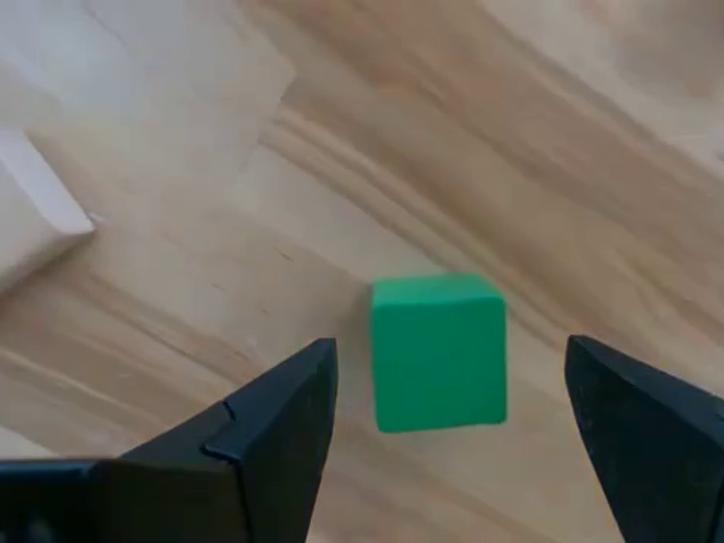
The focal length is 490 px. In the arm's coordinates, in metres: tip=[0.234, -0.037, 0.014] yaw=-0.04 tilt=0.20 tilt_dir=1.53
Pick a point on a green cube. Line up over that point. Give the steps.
Green cube: pixel (439, 371)
Going straight down, the gripper lands at: (457, 352)
Offset right in the picture ≈ -0.004 m
Offset up in the picture ≈ -0.004 m
Picture right, in the arm's axes = (cos(yaw), sin(yaw)) = (cos(-0.04), sin(-0.04)) = (0.999, -0.040)
Picture up, in the arm's axes = (-sin(yaw), cos(yaw)) = (0.040, 0.999)
Move = offset right * picture right + offset up * picture up = -0.004 * (0.999, -0.040) + (-0.004) * (0.040, 0.999) = (-0.004, -0.004) m
Goal = tip + move = (0.234, -0.037) + (-0.004, -0.004) = (0.230, -0.041) m
Length of the move = sqrt((-0.004)^2 + (-0.004)^2) = 0.006 m
Lined up before moving (within 0.02 m)? 0.006 < 0.02, so yes
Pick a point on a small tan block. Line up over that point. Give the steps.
Small tan block: pixel (3, 219)
Going straight down, the gripper lands at: (457, 352)
Offset right in the picture ≈ -0.109 m
Offset up in the picture ≈ 0.030 m
Picture right, in the arm's axes = (cos(yaw), sin(yaw)) = (cos(-0.04), sin(-0.04)) = (0.999, -0.040)
Picture up, in the arm's axes = (-sin(yaw), cos(yaw)) = (0.040, 0.999)
Move = offset right * picture right + offset up * picture up = -0.109 * (0.999, -0.040) + 0.030 * (0.040, 0.999) = (-0.108, 0.034) m
Goal = tip + move = (0.234, -0.037) + (-0.108, 0.034) = (0.126, -0.003) m
Length of the move = sqrt((-0.108)^2 + 0.034^2) = 0.113 m
Lined up before moving (within 0.02 m)? 0.113 >= 0.02, so no
